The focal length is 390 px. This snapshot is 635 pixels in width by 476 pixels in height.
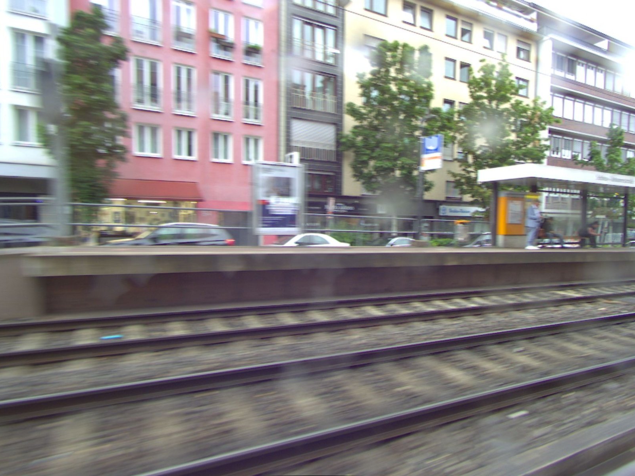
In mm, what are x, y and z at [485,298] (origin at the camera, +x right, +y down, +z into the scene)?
(4178, 1445, 9739)

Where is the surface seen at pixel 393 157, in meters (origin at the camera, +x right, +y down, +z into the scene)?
(4.19, -4.25, 21.52)

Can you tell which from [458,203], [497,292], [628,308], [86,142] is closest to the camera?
[628,308]

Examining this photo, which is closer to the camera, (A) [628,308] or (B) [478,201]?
(A) [628,308]

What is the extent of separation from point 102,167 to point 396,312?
39.6ft

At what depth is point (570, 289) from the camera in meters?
11.2

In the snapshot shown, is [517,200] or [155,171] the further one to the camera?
[155,171]

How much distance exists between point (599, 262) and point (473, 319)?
465 inches

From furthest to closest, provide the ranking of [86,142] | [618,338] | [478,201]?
[478,201] → [86,142] → [618,338]

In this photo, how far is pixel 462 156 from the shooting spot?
25.1 m

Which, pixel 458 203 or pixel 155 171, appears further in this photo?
pixel 458 203

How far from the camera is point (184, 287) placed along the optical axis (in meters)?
8.06

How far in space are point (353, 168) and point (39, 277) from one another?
55.8ft

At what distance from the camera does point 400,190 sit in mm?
21124

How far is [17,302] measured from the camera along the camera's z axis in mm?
6529

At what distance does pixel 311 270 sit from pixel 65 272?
197 inches

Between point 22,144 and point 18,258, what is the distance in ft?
40.3

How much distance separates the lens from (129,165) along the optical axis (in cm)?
1802

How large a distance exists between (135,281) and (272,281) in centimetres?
288

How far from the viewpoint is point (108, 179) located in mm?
14532

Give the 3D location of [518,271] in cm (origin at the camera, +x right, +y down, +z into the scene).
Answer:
(674, 109, 1309)

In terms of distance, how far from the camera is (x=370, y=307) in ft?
26.9

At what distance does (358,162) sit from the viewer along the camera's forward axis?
2159 centimetres
